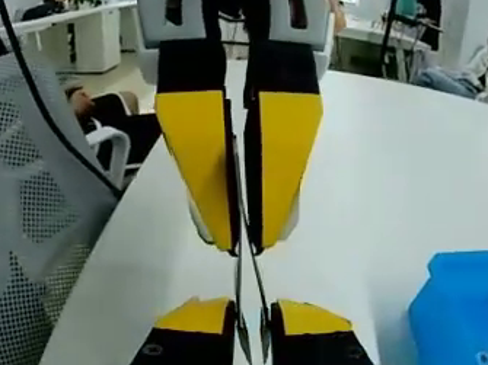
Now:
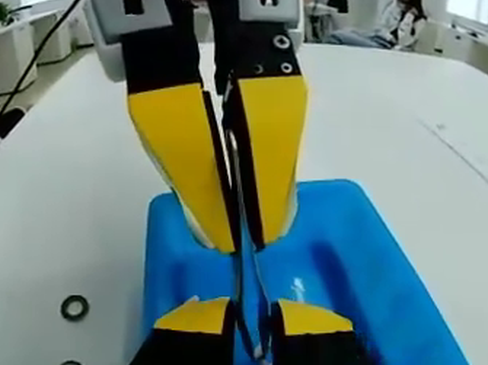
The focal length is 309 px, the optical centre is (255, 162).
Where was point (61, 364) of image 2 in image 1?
out of view
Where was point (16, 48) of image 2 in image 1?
[103, 31]
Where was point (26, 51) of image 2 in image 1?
[113, 35]
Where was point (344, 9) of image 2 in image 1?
[435, 47]
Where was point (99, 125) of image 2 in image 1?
hidden
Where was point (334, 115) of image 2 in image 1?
[477, 176]
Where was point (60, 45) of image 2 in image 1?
hidden
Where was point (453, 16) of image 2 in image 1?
out of view
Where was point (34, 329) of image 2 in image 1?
out of view
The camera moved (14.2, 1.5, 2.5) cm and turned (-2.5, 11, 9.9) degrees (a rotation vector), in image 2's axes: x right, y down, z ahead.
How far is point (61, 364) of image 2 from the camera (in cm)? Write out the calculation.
In image 1: out of view, so can't triangulate
Depth ≈ 11.7 cm
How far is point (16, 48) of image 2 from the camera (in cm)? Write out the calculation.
In image 1: (103, 31)
Lens distortion: too large to triangulate
Depth ≈ 233.8 cm
